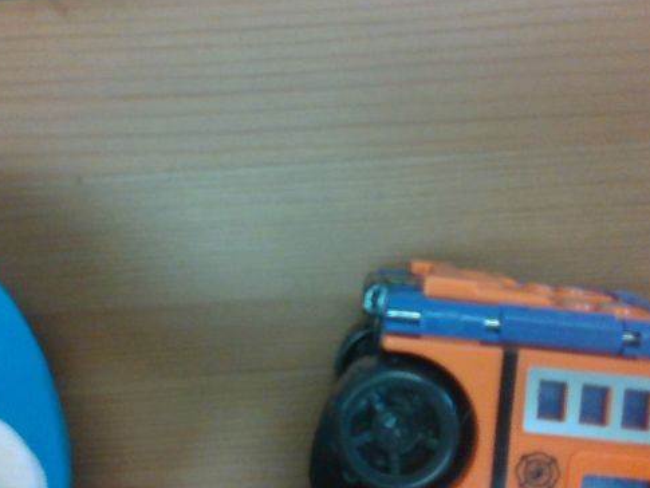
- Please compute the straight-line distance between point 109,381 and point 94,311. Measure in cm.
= 1.3
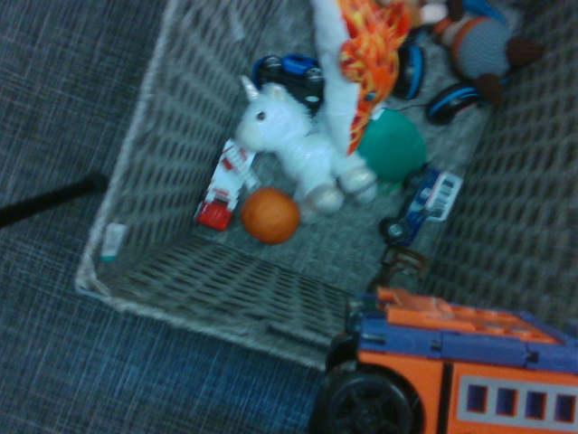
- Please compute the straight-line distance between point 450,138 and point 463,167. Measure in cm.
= 3.6
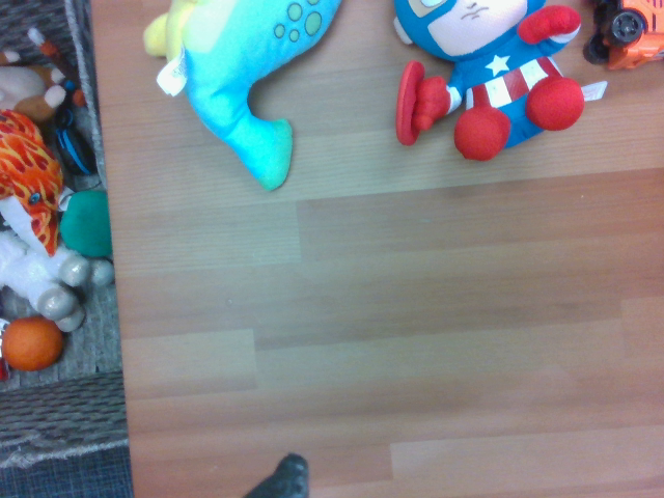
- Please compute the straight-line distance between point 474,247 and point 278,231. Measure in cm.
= 13.9
